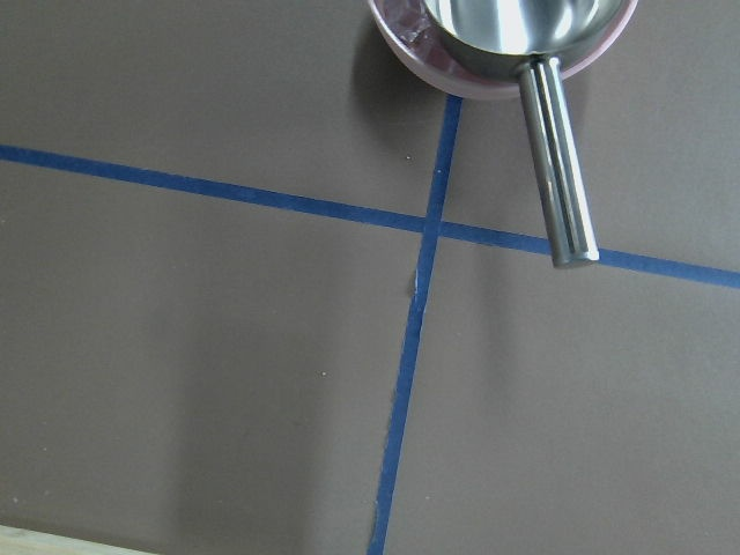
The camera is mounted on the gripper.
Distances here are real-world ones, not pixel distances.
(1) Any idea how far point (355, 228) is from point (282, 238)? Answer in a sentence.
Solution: That's roughly 4.7 cm.
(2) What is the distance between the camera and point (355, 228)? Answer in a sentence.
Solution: The camera is 34.3 cm from point (355, 228).
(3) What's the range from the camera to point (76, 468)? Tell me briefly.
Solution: Maybe 34.1 cm.
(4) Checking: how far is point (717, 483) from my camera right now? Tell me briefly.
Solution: Depth: 33.7 cm.
